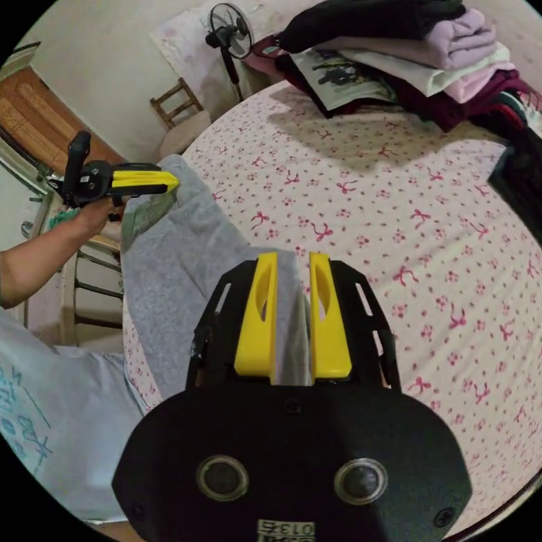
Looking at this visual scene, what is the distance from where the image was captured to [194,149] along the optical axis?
516 mm

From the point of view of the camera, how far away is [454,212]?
21.7 centimetres

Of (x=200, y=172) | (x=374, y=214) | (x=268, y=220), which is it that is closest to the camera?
(x=374, y=214)

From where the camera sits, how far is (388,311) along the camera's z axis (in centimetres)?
22.6

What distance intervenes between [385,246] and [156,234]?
44.8cm

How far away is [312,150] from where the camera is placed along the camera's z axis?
0.35m

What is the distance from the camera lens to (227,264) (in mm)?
292

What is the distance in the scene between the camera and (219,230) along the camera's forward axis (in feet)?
1.05

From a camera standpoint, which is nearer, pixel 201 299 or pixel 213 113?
pixel 201 299

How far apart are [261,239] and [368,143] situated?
0.29 meters

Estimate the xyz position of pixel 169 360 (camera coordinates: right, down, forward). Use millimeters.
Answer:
(-186, 163, 309)

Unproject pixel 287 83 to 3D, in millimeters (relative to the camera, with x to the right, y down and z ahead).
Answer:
(41, -671, 496)

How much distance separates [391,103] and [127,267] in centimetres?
76.0

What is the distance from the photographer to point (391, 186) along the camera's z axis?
271mm

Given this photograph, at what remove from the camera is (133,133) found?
1350 millimetres

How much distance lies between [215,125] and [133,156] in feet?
5.83

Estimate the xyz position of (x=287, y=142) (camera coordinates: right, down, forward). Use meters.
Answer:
(0.033, -0.294, 0.385)

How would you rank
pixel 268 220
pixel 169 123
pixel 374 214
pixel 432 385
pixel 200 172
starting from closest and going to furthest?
pixel 432 385 → pixel 374 214 → pixel 268 220 → pixel 200 172 → pixel 169 123

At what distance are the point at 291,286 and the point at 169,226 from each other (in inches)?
11.91

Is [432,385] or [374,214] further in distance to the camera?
[374,214]

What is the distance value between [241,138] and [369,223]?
41.3 centimetres

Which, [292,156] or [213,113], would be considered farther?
[213,113]

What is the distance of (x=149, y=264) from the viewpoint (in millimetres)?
373
